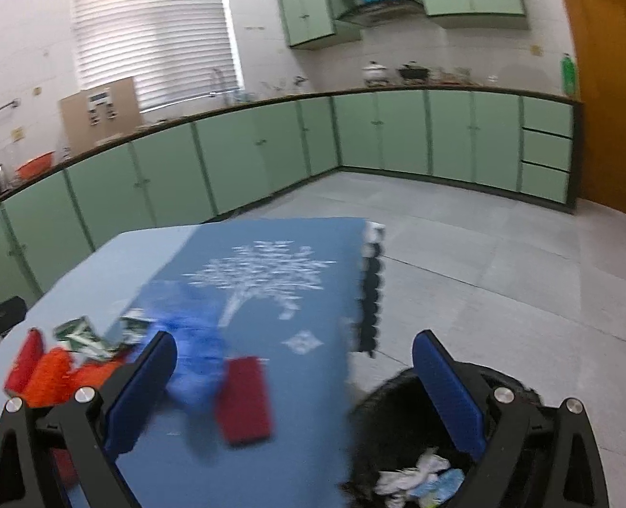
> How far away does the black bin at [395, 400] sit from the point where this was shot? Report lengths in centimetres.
42.7 centimetres
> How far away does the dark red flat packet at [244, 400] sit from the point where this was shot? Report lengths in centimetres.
20.2 centimetres
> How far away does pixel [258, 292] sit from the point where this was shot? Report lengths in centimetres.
34.6 centimetres
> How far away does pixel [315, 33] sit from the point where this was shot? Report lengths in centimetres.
218.4 centimetres
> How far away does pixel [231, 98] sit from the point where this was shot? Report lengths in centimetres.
224.6 centimetres
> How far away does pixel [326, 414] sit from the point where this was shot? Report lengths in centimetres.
20.4 centimetres
